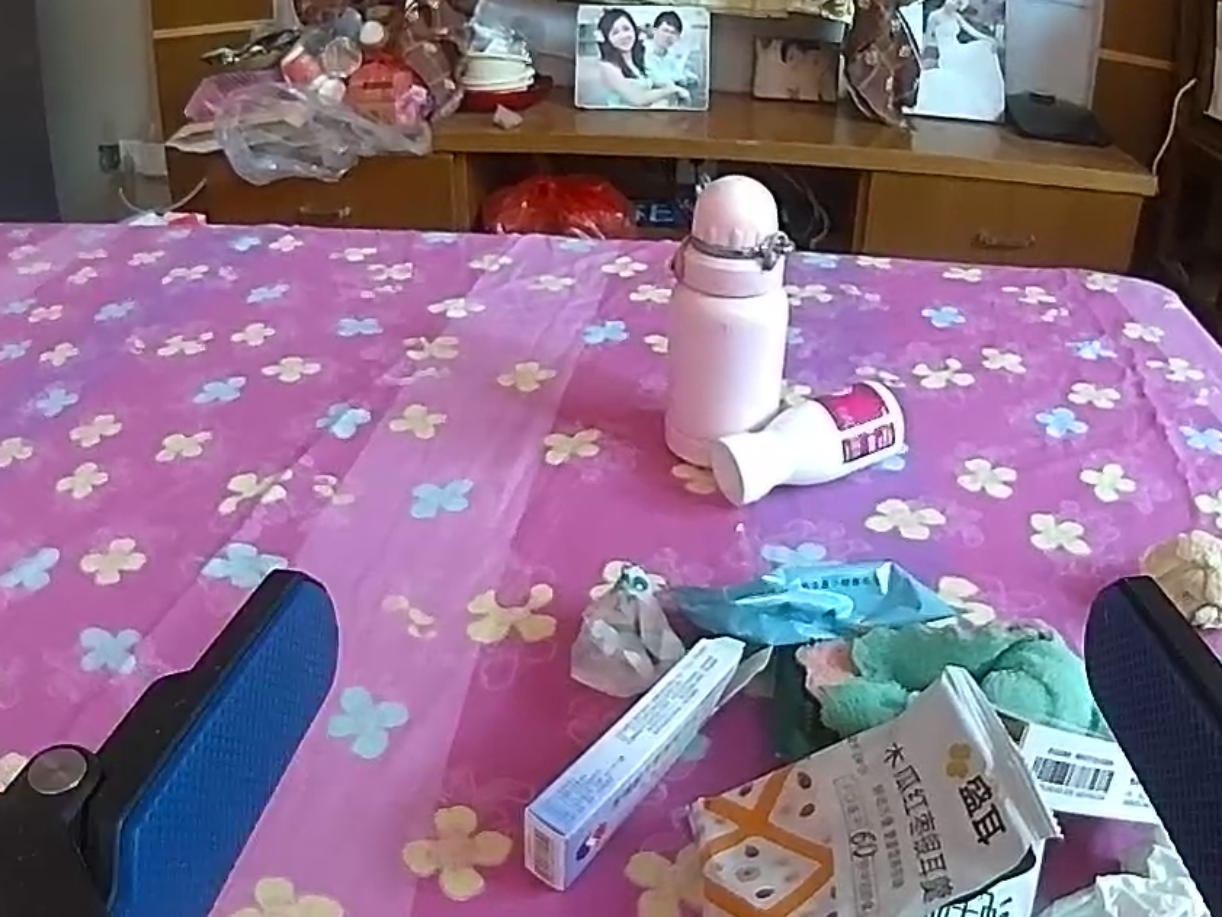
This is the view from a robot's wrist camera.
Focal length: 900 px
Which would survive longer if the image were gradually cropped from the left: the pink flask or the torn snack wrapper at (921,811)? the torn snack wrapper
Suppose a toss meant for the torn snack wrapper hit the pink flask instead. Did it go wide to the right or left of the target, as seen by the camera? left
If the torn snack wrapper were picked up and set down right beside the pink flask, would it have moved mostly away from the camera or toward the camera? away from the camera
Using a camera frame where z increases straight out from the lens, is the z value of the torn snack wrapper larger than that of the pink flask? no
